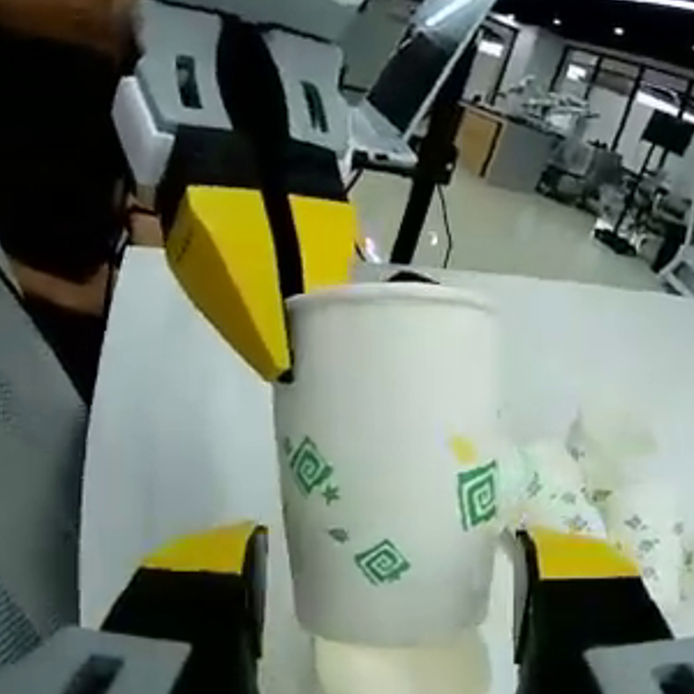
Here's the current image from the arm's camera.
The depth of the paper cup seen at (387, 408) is 0.10 meters.
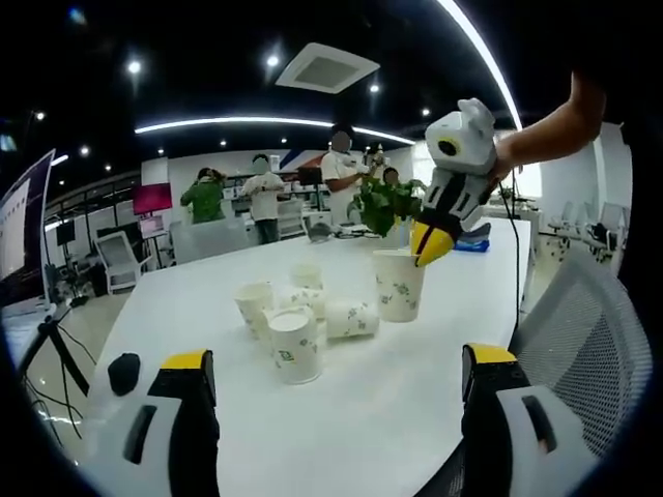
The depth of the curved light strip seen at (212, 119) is 2.95 meters.
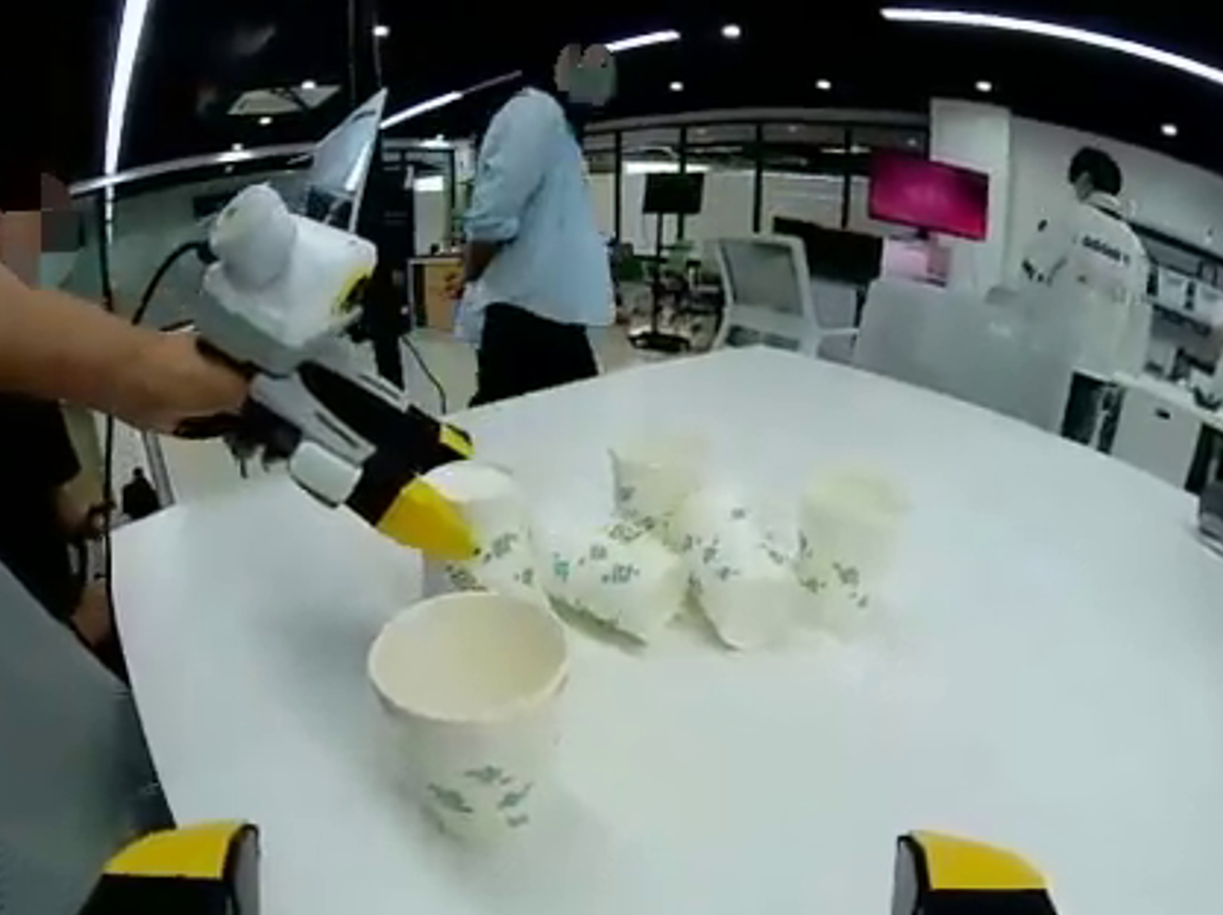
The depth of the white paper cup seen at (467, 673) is 0.24 meters.
